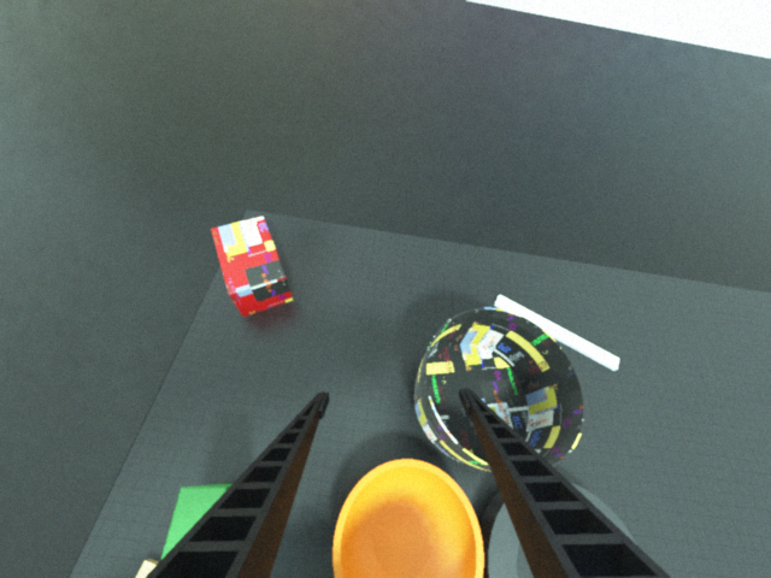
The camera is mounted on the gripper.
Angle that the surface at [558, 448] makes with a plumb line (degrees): 2
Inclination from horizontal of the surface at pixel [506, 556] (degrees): 0
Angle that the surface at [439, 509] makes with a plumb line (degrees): 53
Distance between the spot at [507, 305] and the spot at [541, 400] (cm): 10.6
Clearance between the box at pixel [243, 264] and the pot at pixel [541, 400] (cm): 13.9
